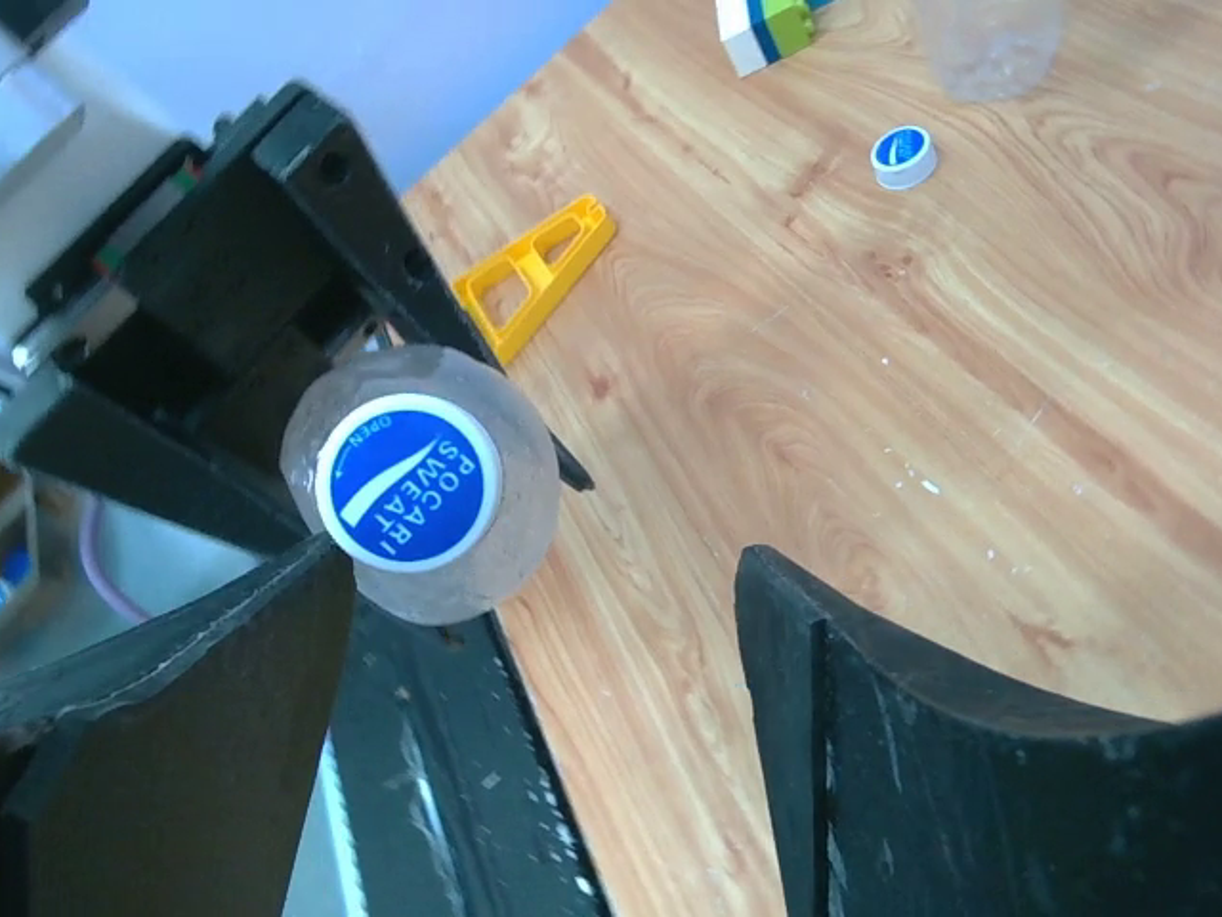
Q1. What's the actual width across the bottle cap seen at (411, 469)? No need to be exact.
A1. I'd put it at 1 inch.

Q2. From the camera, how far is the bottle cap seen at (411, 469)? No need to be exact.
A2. Estimated at 5 inches.

